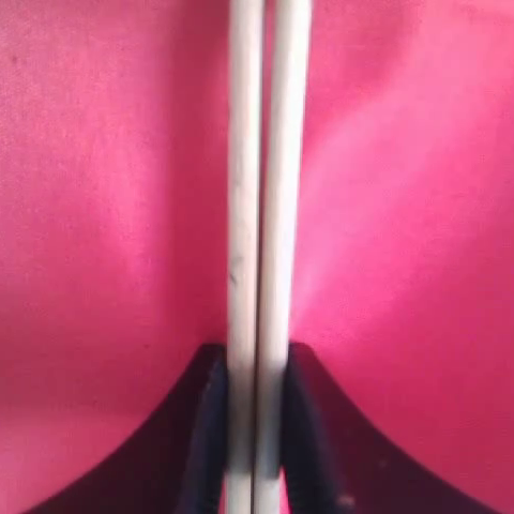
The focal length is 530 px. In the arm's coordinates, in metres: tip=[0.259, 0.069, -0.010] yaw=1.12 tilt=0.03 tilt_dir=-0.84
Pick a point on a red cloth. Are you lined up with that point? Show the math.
Red cloth: at (69, 118)
Where the gripper would land: (258, 384)
Gap right in the picture ≈ -0.037 m
Gap up in the picture ≈ 0.059 m
Picture right, in the arm's axes = (cos(yaw), sin(yaw)) = (cos(1.12), sin(1.12)) = (0.436, 0.900)
Picture up, in the arm's axes = (-sin(yaw), cos(yaw)) = (-0.900, 0.436)
Move = gap right × picture right + gap up × picture up = -0.037 × (0.436, 0.900) + 0.059 × (-0.900, 0.436) = (-0.069, -0.008) m
Goal = tip + move = (0.259, 0.069) + (-0.069, -0.008) = (0.190, 0.061) m
Distance to move = √((-0.069)² + (-0.008)²) = 0.069 m
Lined up (within 0.02 m)? 0.069 ≥ 0.02, so no
